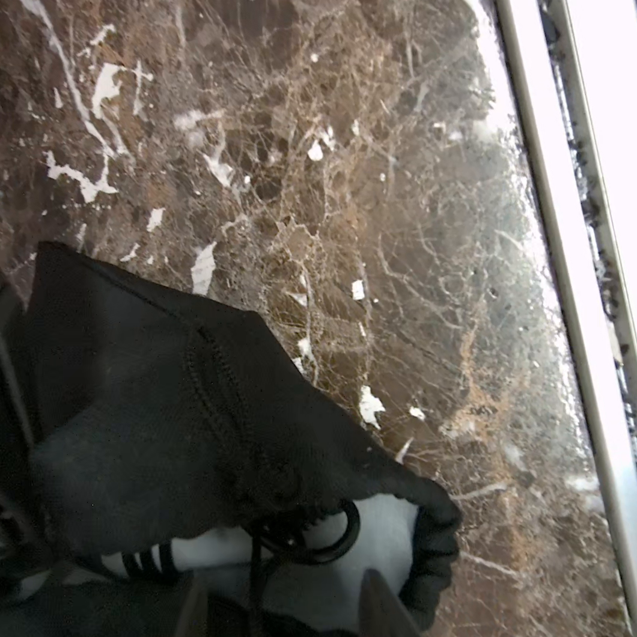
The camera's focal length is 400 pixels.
[INFO] end effector tip to the black drawstring pouch at 195,439 distance (centimeters): 4
